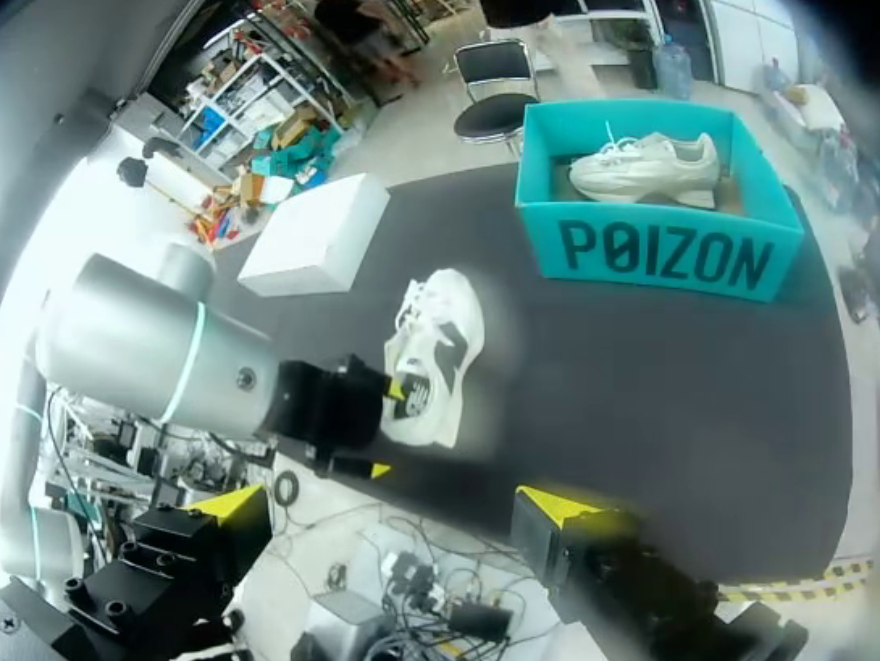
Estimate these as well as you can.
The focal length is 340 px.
The breadth of the shoe is about 12.7 cm.
The distance from the camera to the shoebox is 30.2 cm.
